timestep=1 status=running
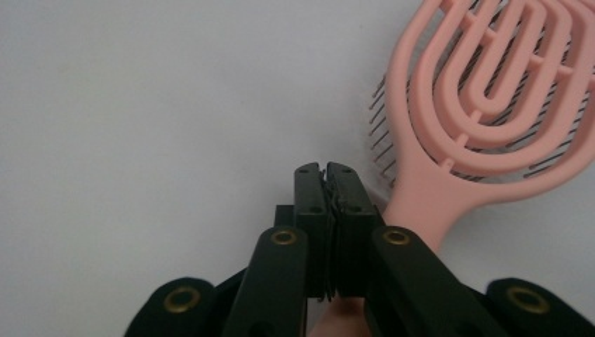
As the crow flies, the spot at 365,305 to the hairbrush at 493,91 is 3 inches.
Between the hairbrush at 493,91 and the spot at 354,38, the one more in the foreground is the hairbrush at 493,91.
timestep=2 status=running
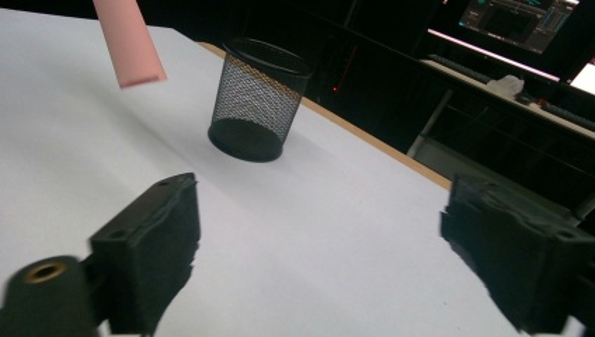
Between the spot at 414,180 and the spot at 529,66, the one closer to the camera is the spot at 414,180.
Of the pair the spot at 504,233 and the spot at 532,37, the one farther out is the spot at 532,37.
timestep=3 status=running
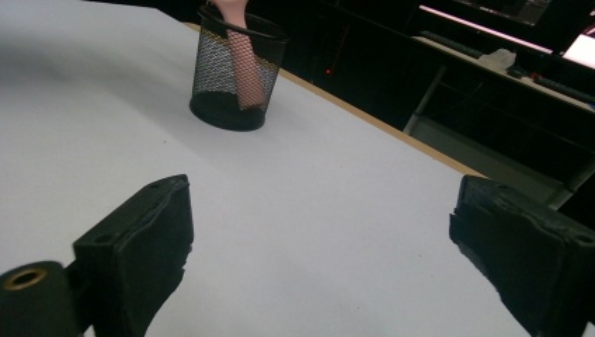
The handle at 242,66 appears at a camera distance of 11 inches.
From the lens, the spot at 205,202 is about 8 inches away.
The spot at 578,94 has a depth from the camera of 46 inches.
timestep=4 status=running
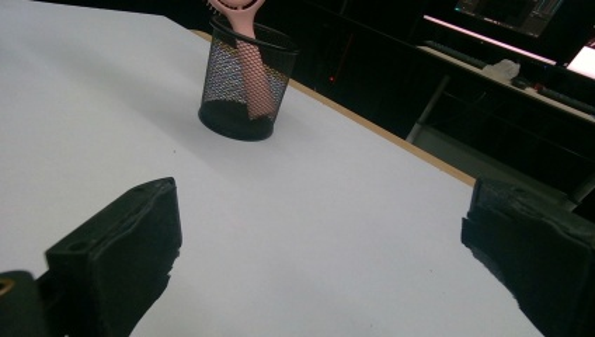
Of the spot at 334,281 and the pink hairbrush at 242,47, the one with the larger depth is the pink hairbrush at 242,47.
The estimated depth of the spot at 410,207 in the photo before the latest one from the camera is 12 inches.
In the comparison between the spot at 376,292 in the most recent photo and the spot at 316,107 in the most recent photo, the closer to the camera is the spot at 376,292 in the most recent photo.
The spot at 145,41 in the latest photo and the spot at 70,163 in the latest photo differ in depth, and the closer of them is the spot at 70,163 in the latest photo.
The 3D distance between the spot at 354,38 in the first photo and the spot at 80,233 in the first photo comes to 6 inches.
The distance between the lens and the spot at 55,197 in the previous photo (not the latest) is 7 inches.
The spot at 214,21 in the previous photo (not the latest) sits 10 inches from the camera.
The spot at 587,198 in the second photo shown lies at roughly 53 inches from the camera.
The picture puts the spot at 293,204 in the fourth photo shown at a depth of 10 inches.
